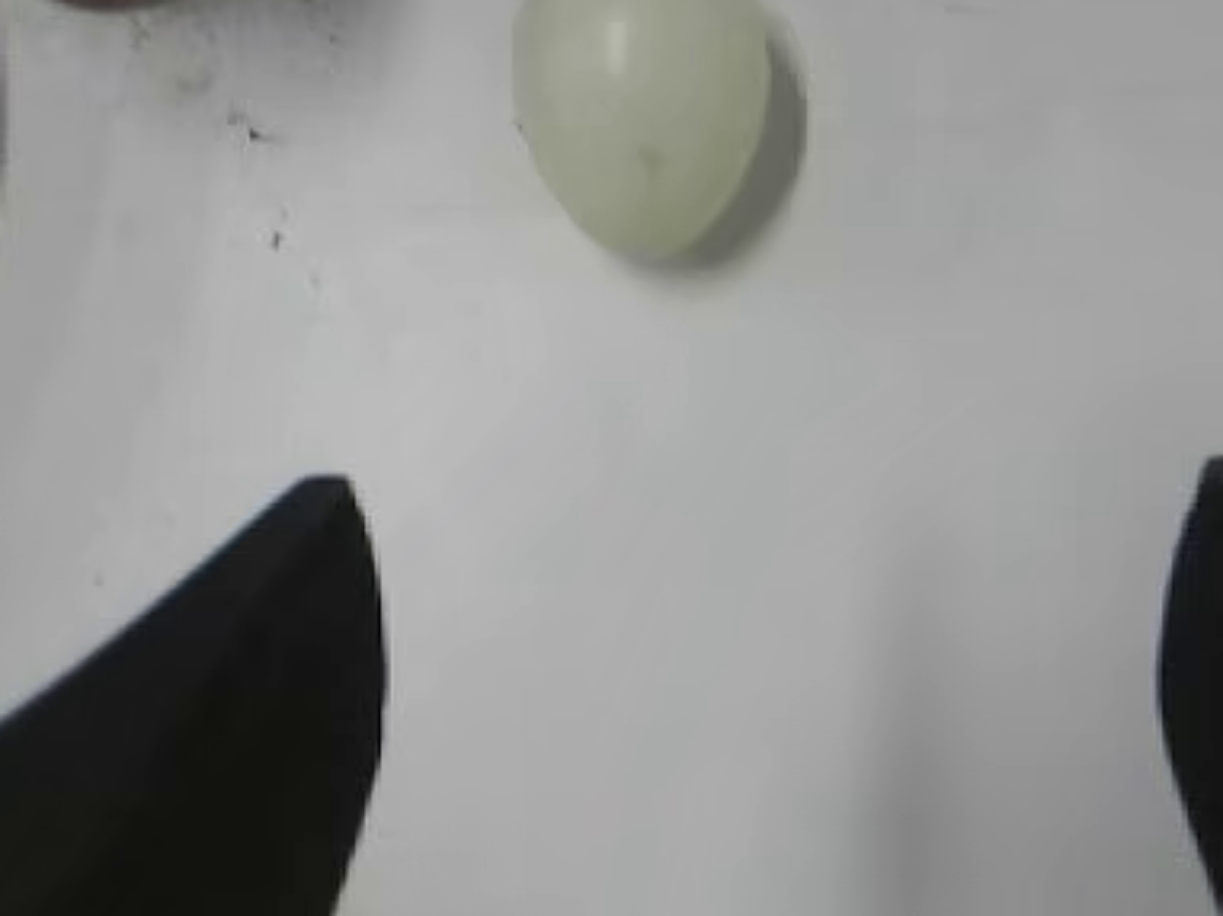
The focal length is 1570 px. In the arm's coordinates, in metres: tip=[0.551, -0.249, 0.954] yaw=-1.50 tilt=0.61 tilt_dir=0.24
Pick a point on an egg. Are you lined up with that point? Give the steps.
Egg: at (638, 33)
Going straight down, the gripper lands at: (875, 571)
Error right in the picture ≈ -0.036 m
Error up in the picture ≈ 0.090 m
Picture right, in the arm's axes = (cos(yaw), sin(yaw)) = (cos(-1.50), sin(-1.50)) = (0.071, -0.997)
Picture up, in the arm's axes = (-sin(yaw), cos(yaw)) = (0.997, 0.071)
Move = error right * picture right + error up * picture up = -0.036 * (0.071, -0.997) + 0.090 * (0.997, 0.071) = (0.087, 0.042) m
Target = tip + move = (0.551, -0.249) + (0.087, 0.042) = (0.638, -0.207) m
Length of the move = sqrt(0.087^2 + 0.042^2) = 0.097 m
Lined up (within 0.02 m)? 0.097 >= 0.02, so no
